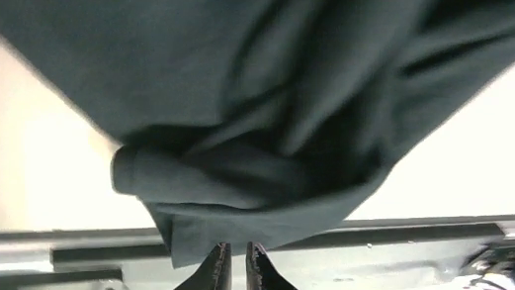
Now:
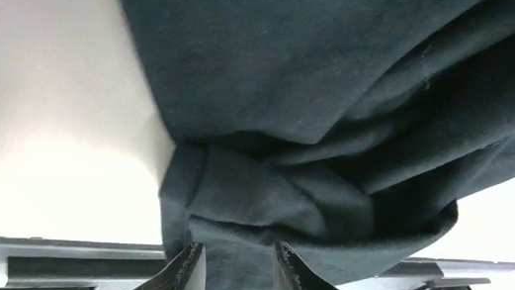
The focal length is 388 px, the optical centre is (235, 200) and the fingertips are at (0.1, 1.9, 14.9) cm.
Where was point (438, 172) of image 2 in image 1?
[343, 124]
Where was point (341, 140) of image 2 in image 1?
[242, 116]
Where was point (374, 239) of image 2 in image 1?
[310, 196]
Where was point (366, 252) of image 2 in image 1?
[307, 209]
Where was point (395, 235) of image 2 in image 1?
[327, 189]
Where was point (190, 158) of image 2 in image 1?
[123, 158]
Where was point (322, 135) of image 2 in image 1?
[218, 116]
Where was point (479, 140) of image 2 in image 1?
[330, 93]
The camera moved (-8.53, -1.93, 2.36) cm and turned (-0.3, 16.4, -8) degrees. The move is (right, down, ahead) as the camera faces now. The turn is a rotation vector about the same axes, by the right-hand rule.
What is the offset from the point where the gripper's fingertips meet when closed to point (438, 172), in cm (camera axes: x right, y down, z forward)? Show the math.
In image 1: (343, 124)
Lens distortion: small
Corrected for the turn = (343, 124) rotated by (0.3, -16.4, 8) degrees = (239, 133)
Parallax in x = 239 - 438 = -199 px
Pixels from centre = 239 - 235 = 4 px
Depth = (focal length * move right - pixels from centre * move ahead) / parallax = (388 * (-8.53) - 4 * 2.36) / (-199) = (-3309.64 - 9.44) / (-199) = -3319.08 / (-199) = 16.7 cm
Right of the camera = (x - centre x) * depth / focal length = (438 - 235) * 16.7 / 388 = 8.7 cm
Down from the camera = (y - centre y) * depth / focal length = (172 - 200) * 16.7 / 388 = -1.2 cm
Offset = (right, down, depth) - fingertips = (8.7, -1.2, 16.7) - (0.1, 1.9, 14.9) = (8.6, -3.1, 1.8) cm
Between the fingers? no
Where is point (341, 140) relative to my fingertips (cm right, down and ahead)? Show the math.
In image 1: (242, 116)
Lens distortion: small
Corrected for the turn = (242, 116) rotated by (0.3, -16.4, 8) degrees = (141, 105)
Parallax in x = 141 - 341 = -200 px
Pixels from centre = 141 - 235 = -94 px
Depth = (focal length * move right - pixels from centre * move ahead) / parallax = (388 * (-8.53) - (-94) * 2.36) / (-200) = (-3309.64 - (-221.84)) / (-200) = -3087.8 / (-200) = 15.4 cm
Right of the camera = (x - centre x) * depth / focal length = (341 - 235) * 15.4 / 388 = 4.2 cm
Down from the camera = (y - centre y) * depth / focal length = (140 - 200) * 15.4 / 388 = -2.4 cm
Offset = (right, down, depth) - fingertips = (4.2, -2.4, 15.4) - (0.1, 1.9, 14.9) = (4.1, -4.3, 0.5) cm
Between the fingers? no
